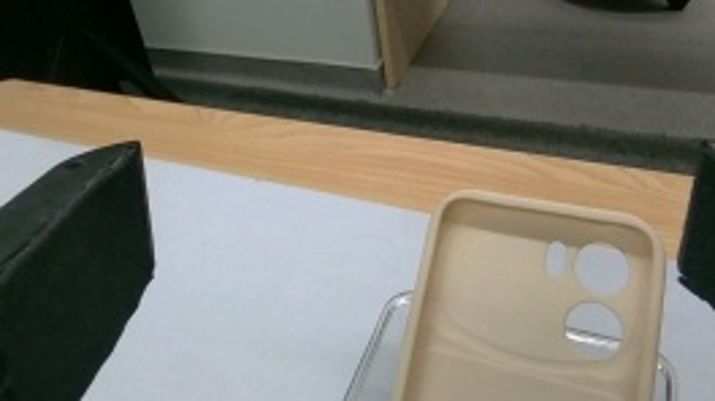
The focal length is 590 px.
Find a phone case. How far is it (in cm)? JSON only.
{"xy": [524, 331], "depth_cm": 20.6}
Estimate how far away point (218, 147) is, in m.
0.483
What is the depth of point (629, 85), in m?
1.529
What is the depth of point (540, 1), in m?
1.988
